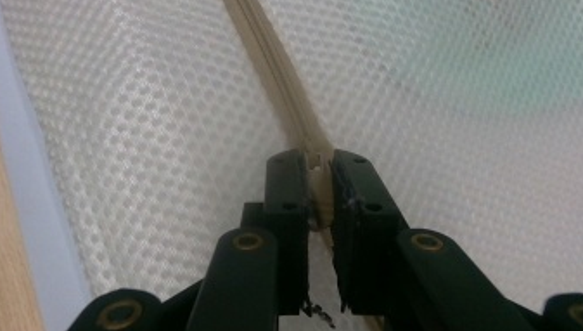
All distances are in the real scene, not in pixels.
Distance of point column 137, row 212 relative to point column 137, row 257? Reply in plain English.
Answer: Roughly 0.015m in a straight line.
Distance of point column 215, row 271 relative to point column 509, row 238? Reply in plain English.
Answer: Roughly 0.129m in a straight line.
Distance of point column 42, row 129 relative to point column 127, row 203? Reply in plain English.
Answer: Roughly 0.042m in a straight line.
I want to know how far point column 215, row 271 is from the camera. Reply in plain English.
Answer: I'd say 0.063m.
What depth would a depth sensor at the camera report for point column 127, row 203? Reply in plain English.
Answer: Looks like 0.124m.
Which is closer: point column 137, row 257, point column 509, row 238? Reply in plain English.
Answer: Point column 137, row 257 is closer to the camera.
